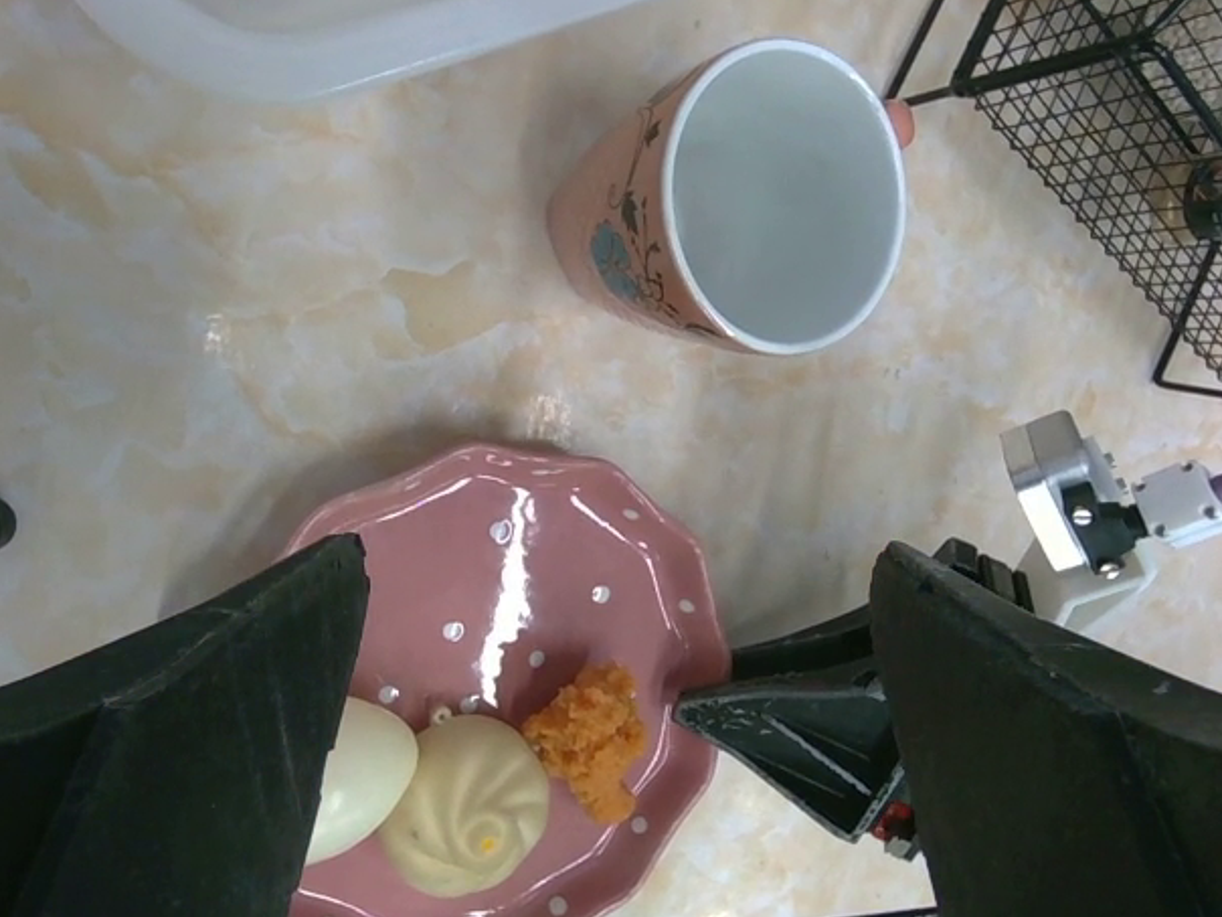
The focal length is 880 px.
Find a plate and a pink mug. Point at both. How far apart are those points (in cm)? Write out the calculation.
Plate: at (539, 573), depth: about 31.7 cm
Pink mug: at (729, 207), depth: about 30.2 cm
Offset across the image: about 14.5 cm
Depth offset = 31.7 - 30.2 = 1.5 cm
Total distance = sqrt(offset across the image^2 + depth offset^2) = sqrt(14.5^2 + 1.5^2) = 14.6 cm
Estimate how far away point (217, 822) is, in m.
0.10
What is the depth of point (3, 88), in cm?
23.3
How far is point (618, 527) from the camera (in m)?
0.32
